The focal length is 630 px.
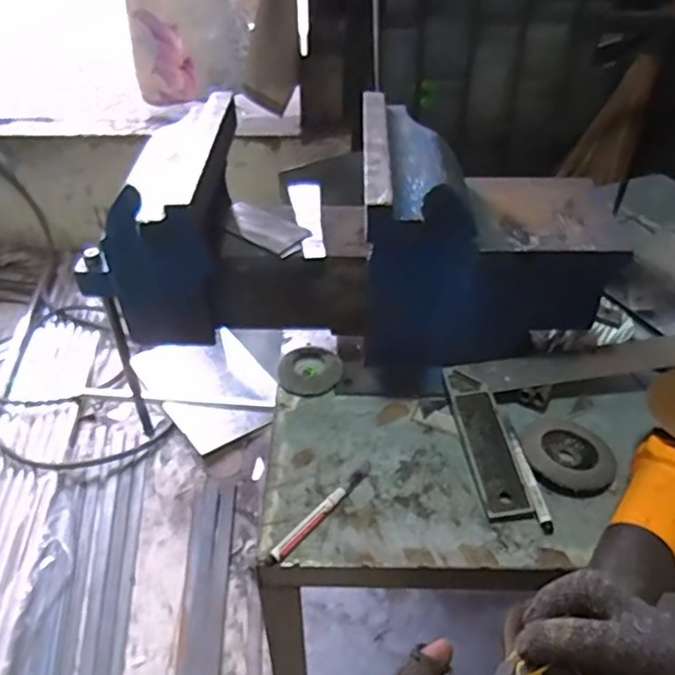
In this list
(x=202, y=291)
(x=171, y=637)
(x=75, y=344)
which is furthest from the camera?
(x=75, y=344)

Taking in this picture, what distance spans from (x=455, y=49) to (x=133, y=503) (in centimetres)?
130.5

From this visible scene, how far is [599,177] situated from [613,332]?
907 mm

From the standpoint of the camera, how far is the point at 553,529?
1.928 feet

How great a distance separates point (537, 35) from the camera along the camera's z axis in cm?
157.9

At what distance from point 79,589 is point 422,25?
144.8 cm

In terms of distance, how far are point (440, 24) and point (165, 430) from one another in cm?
116.8

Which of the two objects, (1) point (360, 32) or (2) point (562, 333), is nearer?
(2) point (562, 333)

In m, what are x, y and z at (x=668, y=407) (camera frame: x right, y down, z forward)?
(0.308, 0.065, 0.583)

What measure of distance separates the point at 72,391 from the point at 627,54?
5.035 ft

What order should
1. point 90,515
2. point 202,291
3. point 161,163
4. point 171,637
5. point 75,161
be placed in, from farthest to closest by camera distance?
point 75,161 > point 90,515 > point 171,637 > point 202,291 > point 161,163

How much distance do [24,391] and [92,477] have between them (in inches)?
11.93

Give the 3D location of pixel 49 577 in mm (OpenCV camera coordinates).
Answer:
(-508, 422, 1105)

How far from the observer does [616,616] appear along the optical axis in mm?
396

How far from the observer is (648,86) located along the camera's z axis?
147.2 cm

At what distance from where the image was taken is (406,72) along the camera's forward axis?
1601mm

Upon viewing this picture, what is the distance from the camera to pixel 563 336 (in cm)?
76.0

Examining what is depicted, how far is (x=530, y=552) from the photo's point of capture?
22.59 inches

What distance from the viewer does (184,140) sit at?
2.093 ft

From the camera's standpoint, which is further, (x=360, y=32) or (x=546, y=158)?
(x=546, y=158)

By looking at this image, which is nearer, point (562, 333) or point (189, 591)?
point (562, 333)

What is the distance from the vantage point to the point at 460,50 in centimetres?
157.4

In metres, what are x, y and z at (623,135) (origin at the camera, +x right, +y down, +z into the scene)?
(0.697, -0.491, 1.526)
